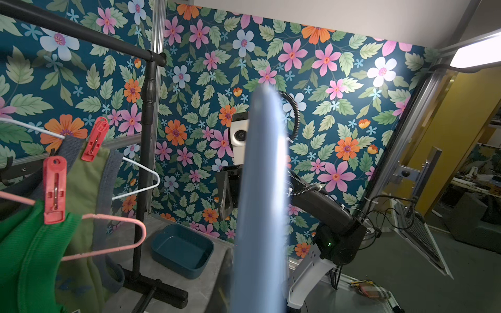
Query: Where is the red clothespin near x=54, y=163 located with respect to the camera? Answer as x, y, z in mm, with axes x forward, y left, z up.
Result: (165, 178, -5)
